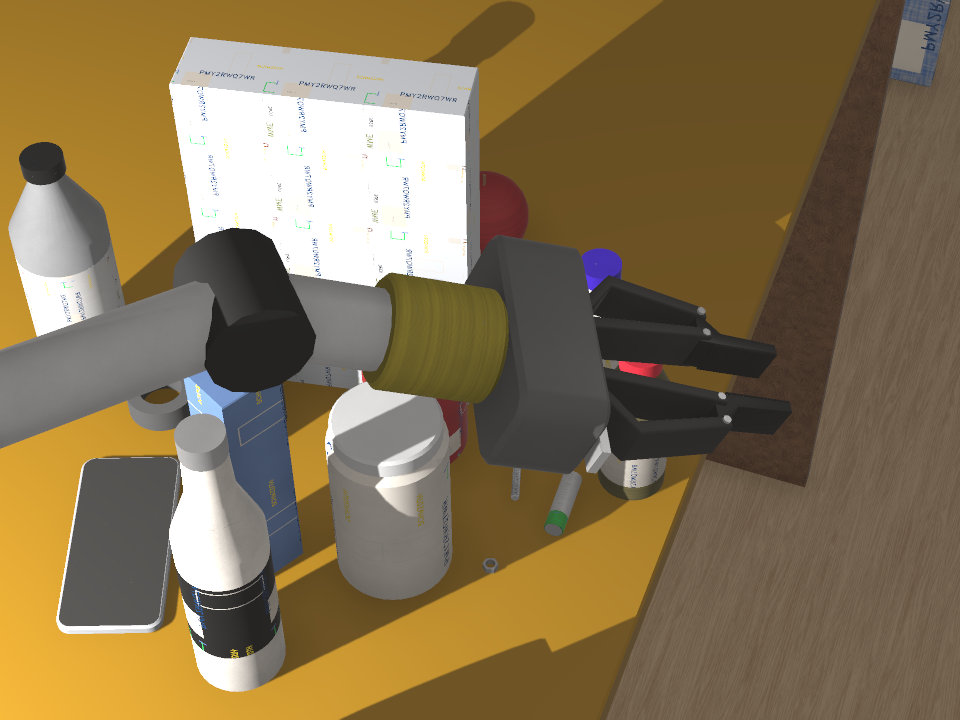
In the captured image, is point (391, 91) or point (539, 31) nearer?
point (391, 91)

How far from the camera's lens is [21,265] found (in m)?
1.30

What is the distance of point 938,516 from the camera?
2461 millimetres

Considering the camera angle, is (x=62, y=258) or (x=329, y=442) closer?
(x=329, y=442)

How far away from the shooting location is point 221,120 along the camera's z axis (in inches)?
47.52

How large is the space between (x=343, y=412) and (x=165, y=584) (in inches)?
7.70

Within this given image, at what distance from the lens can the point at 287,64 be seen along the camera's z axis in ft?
3.95

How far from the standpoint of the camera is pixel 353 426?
1.17m

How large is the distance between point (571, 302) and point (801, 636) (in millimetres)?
1482

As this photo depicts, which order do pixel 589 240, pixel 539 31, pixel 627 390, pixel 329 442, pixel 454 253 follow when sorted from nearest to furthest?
pixel 627 390 → pixel 329 442 → pixel 454 253 → pixel 589 240 → pixel 539 31

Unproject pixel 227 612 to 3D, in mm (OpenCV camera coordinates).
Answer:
(-158, 158, 1143)

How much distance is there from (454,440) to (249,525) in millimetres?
244

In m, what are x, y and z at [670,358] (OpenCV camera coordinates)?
(0.105, -0.001, 1.005)

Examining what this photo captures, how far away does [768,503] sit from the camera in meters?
2.48

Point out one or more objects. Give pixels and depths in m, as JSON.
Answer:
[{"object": "battery", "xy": [563, 503], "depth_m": 1.297}, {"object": "box", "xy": [333, 162], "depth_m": 1.217}]

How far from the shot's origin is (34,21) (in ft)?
5.56

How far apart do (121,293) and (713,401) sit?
0.56 meters

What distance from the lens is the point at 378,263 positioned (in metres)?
1.28
